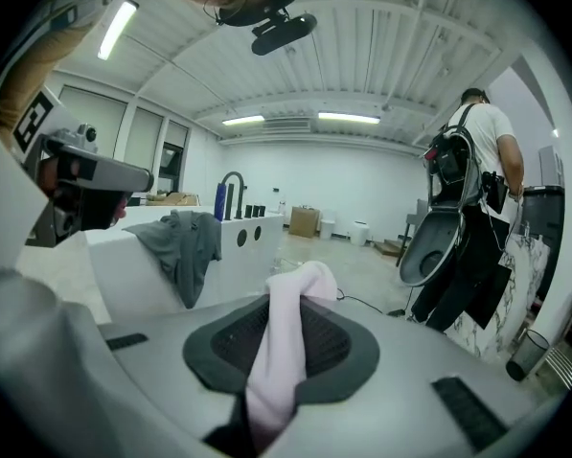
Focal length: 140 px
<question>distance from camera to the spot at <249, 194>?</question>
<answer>Estimated at 4422 millimeters.</answer>
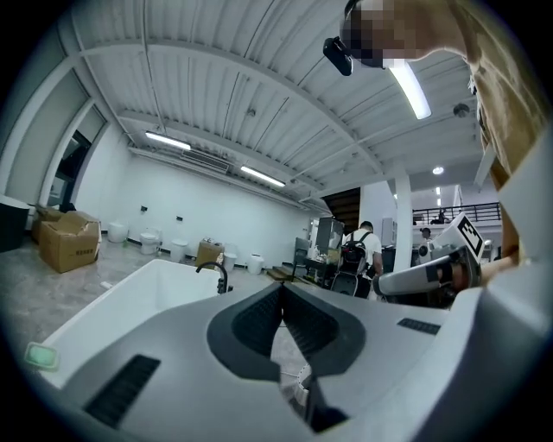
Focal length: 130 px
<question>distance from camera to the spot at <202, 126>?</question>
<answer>Estimated at 2023 millimeters.</answer>
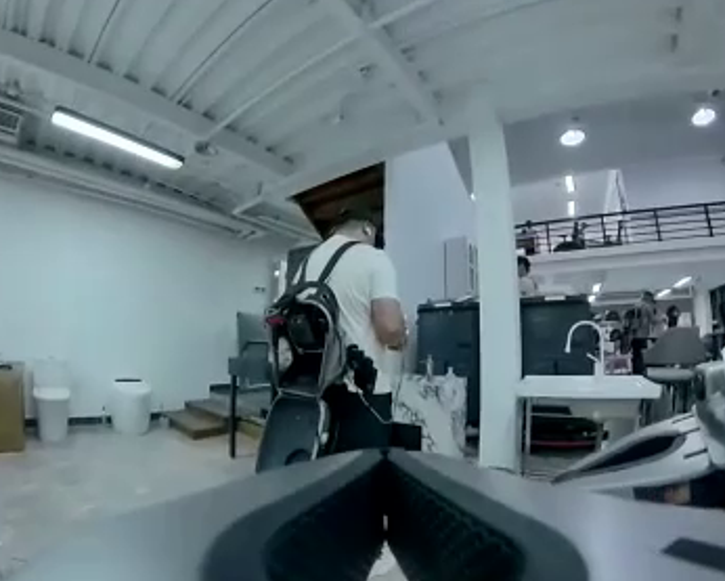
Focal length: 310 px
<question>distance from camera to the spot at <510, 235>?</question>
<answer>Estimated at 1865 millimeters.</answer>
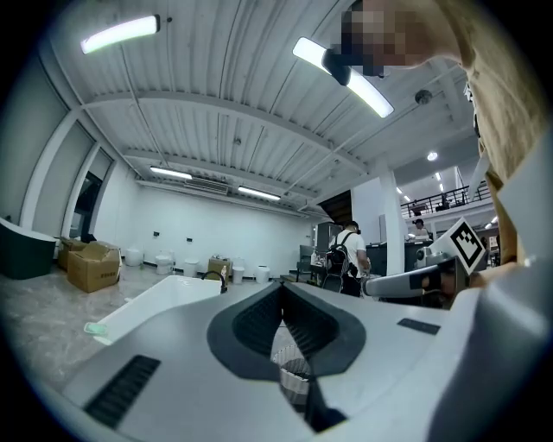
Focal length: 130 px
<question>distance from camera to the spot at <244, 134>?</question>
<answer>Estimated at 1928 millimeters.</answer>
